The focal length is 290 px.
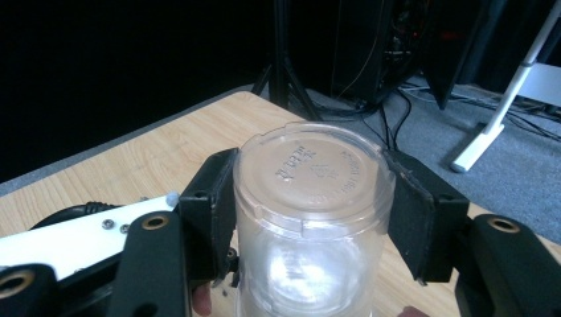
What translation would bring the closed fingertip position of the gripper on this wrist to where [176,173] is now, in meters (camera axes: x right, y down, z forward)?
(-0.162, 0.017, 0.315)

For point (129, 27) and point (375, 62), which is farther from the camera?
point (375, 62)

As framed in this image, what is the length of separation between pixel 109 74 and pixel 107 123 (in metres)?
0.175

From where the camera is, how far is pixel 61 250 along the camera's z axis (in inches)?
4.27

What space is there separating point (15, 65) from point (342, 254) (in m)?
1.051

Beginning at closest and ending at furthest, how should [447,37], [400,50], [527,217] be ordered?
[527,217] < [447,37] < [400,50]

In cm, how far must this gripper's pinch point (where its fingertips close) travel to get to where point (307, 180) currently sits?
2.3

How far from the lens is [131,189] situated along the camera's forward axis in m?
0.403

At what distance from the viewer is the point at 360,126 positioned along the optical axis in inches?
62.50

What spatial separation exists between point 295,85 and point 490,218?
4.941ft

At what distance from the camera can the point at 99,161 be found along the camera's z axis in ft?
1.477

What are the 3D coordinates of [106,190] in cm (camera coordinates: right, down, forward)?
(-24.3, 4.6, 40.0)

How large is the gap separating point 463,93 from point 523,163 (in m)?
0.636

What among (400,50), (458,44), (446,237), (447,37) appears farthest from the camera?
(400,50)

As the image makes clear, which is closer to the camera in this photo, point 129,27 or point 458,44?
point 129,27

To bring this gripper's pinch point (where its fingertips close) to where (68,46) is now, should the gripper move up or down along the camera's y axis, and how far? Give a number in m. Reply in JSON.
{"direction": "up", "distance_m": 0.336}

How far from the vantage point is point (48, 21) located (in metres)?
0.788

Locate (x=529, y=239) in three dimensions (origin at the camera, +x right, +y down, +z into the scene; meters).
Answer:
(0.053, 0.017, 0.061)

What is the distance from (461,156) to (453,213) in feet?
4.825

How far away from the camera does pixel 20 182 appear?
939mm

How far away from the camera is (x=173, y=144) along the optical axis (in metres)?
0.482

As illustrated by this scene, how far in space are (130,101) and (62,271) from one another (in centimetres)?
108.8

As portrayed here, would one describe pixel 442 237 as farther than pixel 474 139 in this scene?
No

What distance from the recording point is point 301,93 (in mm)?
1517

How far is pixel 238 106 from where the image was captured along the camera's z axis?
576 mm

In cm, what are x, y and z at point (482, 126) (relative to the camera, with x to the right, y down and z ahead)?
(110.2, -17.3, 155.5)

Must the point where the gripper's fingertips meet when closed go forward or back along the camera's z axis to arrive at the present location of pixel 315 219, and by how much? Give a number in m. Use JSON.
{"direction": "back", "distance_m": 0.035}
